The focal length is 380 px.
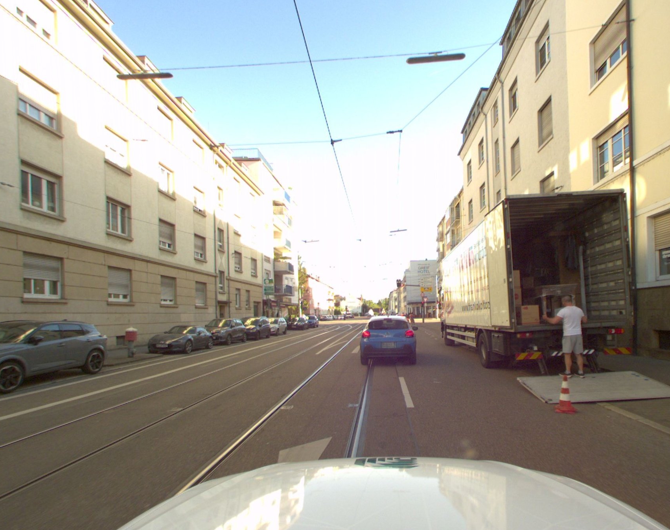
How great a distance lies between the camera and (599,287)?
8530 millimetres

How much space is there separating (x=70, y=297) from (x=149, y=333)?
215 inches

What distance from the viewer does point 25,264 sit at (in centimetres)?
1540

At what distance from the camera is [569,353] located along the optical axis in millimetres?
7223

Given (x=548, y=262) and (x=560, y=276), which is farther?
(x=548, y=262)

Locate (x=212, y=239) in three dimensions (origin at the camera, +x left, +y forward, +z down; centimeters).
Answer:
(897, 3054, -172)

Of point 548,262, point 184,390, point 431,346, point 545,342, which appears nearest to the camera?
point 545,342

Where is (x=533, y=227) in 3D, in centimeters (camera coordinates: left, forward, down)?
(-593, 1089, -109)

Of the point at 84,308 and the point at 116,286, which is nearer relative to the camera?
the point at 84,308

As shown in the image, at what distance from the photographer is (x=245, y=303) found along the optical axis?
3635 cm

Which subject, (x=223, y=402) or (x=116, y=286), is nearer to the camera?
(x=223, y=402)

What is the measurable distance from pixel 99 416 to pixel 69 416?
1.93 feet

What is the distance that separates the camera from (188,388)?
8633 millimetres

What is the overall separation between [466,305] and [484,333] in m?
1.97

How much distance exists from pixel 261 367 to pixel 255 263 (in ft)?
96.3

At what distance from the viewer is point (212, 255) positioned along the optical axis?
30329 millimetres

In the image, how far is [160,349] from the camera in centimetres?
1767

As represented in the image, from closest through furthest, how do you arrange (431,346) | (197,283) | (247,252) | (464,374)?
(464,374) < (431,346) < (197,283) < (247,252)

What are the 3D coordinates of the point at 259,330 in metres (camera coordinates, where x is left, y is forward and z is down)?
(5.09, 26.94, 4.56)

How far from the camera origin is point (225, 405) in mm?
6738

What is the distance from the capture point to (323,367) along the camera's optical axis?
1148cm

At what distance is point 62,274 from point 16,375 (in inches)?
309

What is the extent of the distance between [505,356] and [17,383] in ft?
40.0
